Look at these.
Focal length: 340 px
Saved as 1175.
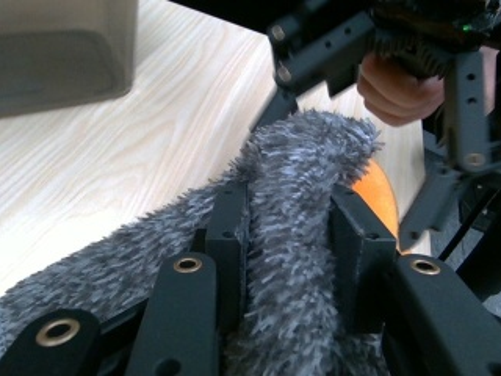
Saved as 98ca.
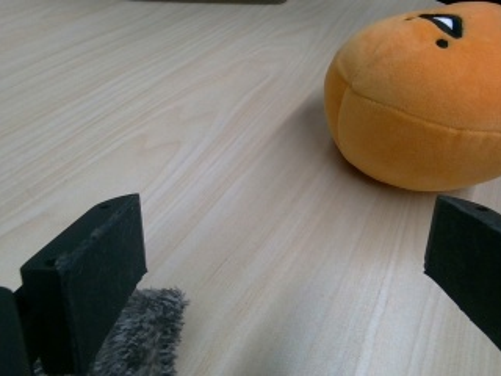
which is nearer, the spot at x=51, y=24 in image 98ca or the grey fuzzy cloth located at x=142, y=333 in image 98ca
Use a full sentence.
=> Comparing how far the spot at x=51, y=24 in image 98ca and the grey fuzzy cloth located at x=142, y=333 in image 98ca are from the camera, the nearer is the grey fuzzy cloth located at x=142, y=333 in image 98ca.
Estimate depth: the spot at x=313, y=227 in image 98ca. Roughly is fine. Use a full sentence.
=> The camera is separated from the spot at x=313, y=227 in image 98ca by 201mm.
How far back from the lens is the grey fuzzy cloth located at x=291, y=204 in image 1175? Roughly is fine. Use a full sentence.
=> From the lens, the grey fuzzy cloth located at x=291, y=204 in image 1175 is about 91mm away.
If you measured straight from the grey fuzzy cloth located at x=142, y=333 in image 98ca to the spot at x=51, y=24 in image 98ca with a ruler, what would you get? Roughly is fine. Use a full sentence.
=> The real-world distance between the grey fuzzy cloth located at x=142, y=333 in image 98ca and the spot at x=51, y=24 in image 98ca is approximately 285mm.
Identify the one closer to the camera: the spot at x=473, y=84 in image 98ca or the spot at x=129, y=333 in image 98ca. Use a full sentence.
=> Of the spot at x=473, y=84 in image 98ca and the spot at x=129, y=333 in image 98ca, the one in front from the camera's view is the spot at x=129, y=333 in image 98ca.
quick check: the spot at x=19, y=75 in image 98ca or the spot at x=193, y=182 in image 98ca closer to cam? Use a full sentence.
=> In the depth comparison of the spot at x=19, y=75 in image 98ca and the spot at x=193, y=182 in image 98ca, the closer one is the spot at x=193, y=182 in image 98ca.
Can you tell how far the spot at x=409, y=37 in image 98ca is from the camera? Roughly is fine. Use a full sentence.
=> Looking through the camera, the spot at x=409, y=37 in image 98ca is about 164mm away.
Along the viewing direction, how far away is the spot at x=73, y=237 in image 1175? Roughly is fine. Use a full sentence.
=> The picture puts the spot at x=73, y=237 in image 1175 at a depth of 214mm.
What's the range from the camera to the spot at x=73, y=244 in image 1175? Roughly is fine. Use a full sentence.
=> The camera is separated from the spot at x=73, y=244 in image 1175 by 211mm.
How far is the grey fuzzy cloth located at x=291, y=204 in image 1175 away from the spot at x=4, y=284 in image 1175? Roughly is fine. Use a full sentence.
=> The segment joining the grey fuzzy cloth located at x=291, y=204 in image 1175 and the spot at x=4, y=284 in image 1175 has a length of 184mm.
